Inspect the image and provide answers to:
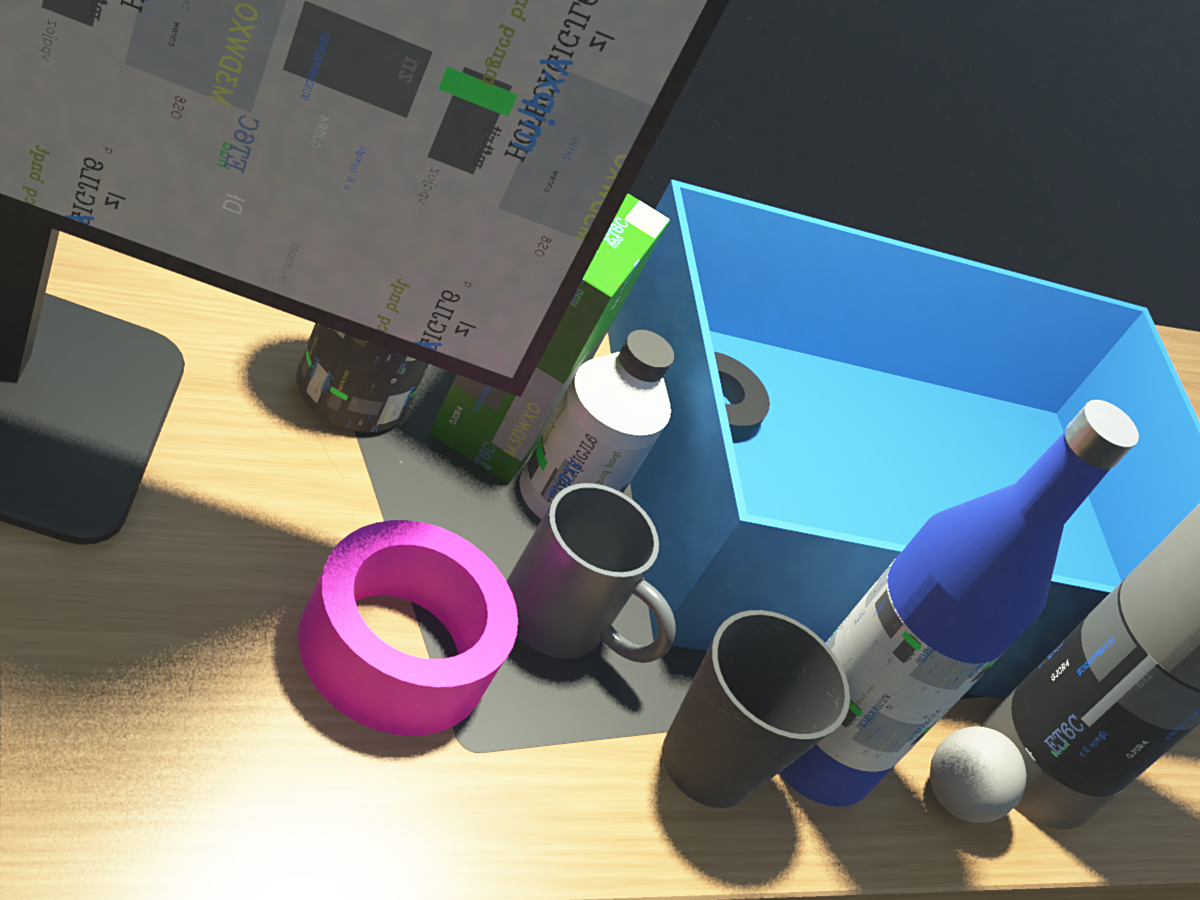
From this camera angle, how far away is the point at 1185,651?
92.6cm

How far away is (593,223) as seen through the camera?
821 millimetres

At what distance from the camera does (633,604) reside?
1.03 meters

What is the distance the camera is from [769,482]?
3.772 feet

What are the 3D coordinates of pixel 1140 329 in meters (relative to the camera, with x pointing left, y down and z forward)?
(-0.409, -0.091, 1.266)

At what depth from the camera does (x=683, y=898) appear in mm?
901

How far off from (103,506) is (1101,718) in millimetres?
580

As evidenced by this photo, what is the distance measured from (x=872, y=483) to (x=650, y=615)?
0.808ft

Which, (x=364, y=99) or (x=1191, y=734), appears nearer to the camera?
(x=364, y=99)

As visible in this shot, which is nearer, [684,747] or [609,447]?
[684,747]

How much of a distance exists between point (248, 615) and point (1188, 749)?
64.7 centimetres

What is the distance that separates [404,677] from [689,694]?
164 mm

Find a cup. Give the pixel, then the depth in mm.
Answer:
[771, 688], 959 mm

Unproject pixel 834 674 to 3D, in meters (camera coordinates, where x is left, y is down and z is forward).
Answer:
(-0.130, 0.124, 0.927)

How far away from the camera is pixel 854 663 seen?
3.018ft

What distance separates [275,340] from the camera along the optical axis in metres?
1.06

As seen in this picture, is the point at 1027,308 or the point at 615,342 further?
the point at 1027,308

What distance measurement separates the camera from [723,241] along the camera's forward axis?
1.17 meters
